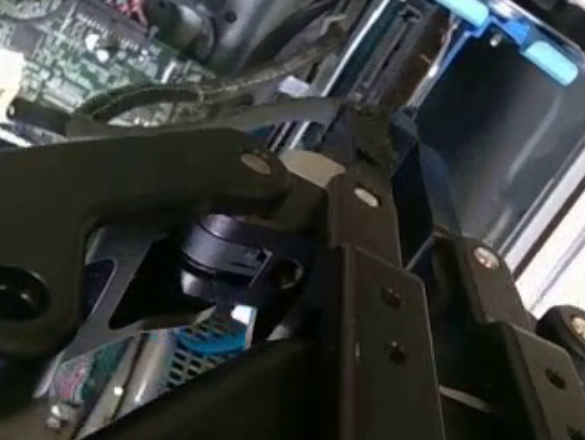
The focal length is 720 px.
If I'm looking through this camera, how far away is pixel (571,175)?
1: 20 cm 2: 13 cm
1: 20 cm
Is pixel (366,24) in excess of 10 cm from the lens?
1: No 2: Yes
2: Yes
camera to pixel (40,184) distance pls
1: 4 cm 2: 40 cm 3: 8 cm 4: 18 cm
3: 8 cm
Measured from the camera, is pixel (344,186) farther than pixel (64,66)?
1: No 2: Yes
1: No
Please verify whether the lens is less than 65 cm from pixel (68,75).
1: No 2: Yes
2: Yes
i need the depth for pixel (62,202)
1: 8 cm 2: 17 cm
1: 8 cm
